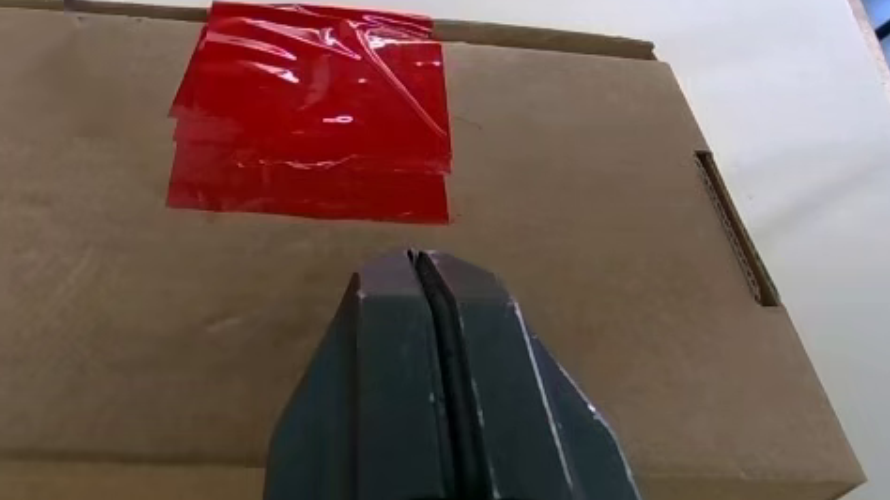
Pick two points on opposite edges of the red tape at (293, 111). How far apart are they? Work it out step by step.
Actual size ≈ 5.1 cm
Opposite edges: (173, 106), (447, 118)
Size in the image = √((447 - 173)² + (118 - 106)²) = 274 px
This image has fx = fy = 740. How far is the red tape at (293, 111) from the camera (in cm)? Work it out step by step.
Distance from the camera = focal length · actual size / size in the image = 740 · 5.1 / 274 = 13.8 cm
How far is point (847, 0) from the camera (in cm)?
30.1
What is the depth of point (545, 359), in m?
0.069
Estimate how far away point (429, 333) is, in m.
0.067
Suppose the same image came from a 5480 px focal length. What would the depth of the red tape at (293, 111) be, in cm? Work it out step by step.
Distance from the camera = focal length · actual size / size in the image = 5480 · 5.1 / 274 = 102.0 cm
